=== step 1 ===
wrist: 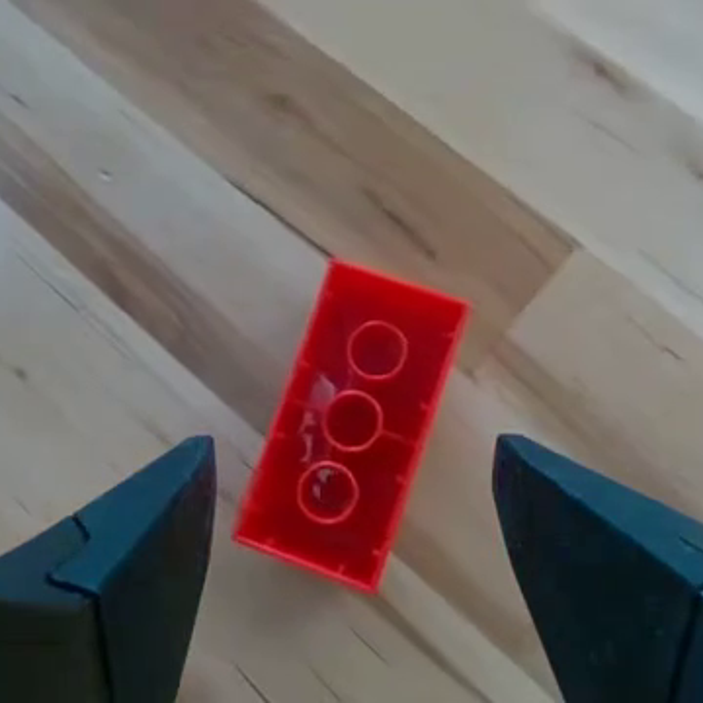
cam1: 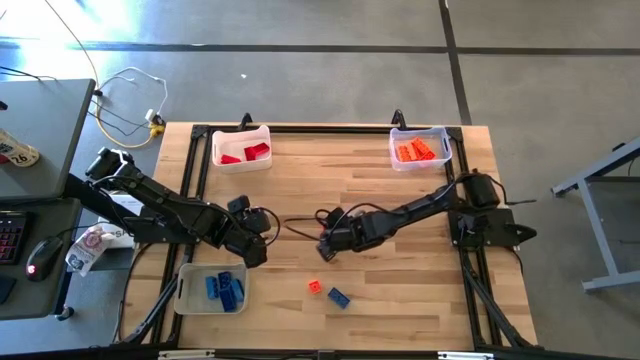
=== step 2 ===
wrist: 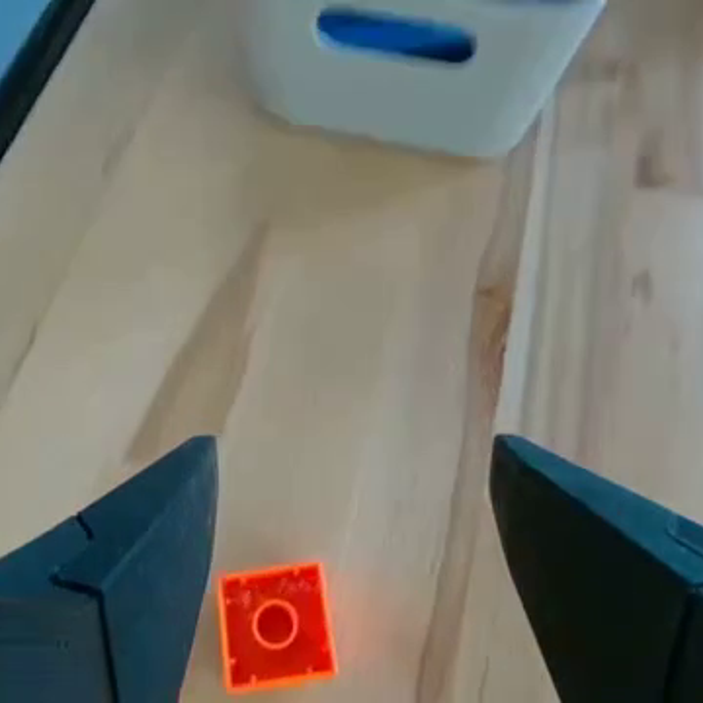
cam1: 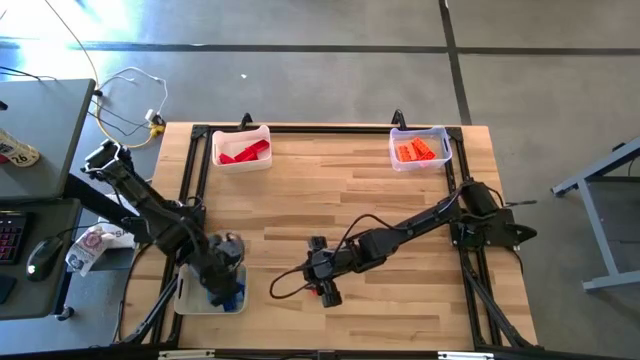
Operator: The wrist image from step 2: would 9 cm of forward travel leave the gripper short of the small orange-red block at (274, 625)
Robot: no
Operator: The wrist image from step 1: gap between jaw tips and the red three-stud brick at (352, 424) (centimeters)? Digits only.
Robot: 2.6
